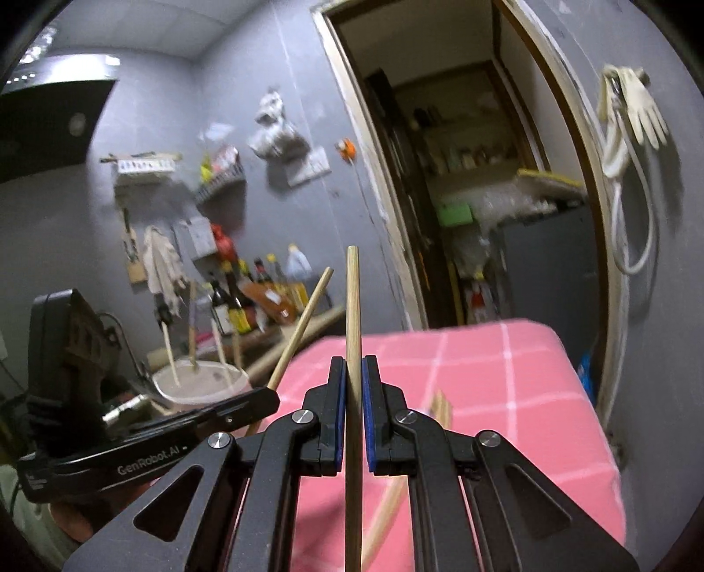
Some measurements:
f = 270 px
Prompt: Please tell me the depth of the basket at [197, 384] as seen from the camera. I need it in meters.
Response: 0.29 m

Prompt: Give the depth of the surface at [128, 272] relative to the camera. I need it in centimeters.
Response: 73 cm

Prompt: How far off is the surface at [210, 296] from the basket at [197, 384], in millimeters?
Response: 836 mm

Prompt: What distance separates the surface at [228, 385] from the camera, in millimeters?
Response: 268 mm

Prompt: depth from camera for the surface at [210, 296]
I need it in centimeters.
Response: 102 cm

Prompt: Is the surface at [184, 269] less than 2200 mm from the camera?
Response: yes

